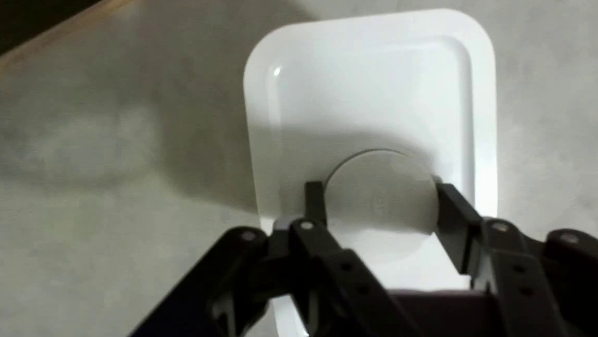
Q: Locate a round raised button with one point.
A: [380, 203]
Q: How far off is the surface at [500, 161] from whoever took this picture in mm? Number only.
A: 338
